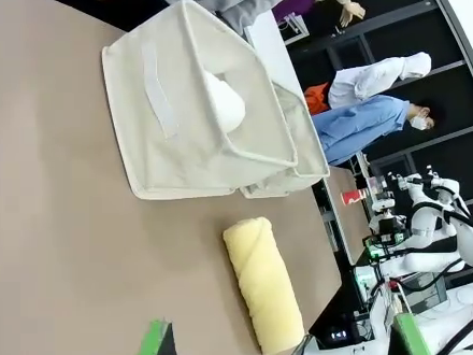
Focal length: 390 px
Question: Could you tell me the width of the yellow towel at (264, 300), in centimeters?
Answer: The yellow towel at (264, 300): about 7.8 centimeters.

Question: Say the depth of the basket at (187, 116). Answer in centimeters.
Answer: The basket at (187, 116) sits about 41.6 centimeters away.

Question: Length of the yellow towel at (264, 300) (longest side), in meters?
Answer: That's around 0.210 meters.

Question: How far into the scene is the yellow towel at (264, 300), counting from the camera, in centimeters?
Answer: Estimated at 58.3 centimeters.

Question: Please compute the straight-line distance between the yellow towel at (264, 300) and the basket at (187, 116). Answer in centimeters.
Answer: Roughly 30.1 centimeters in a straight line.

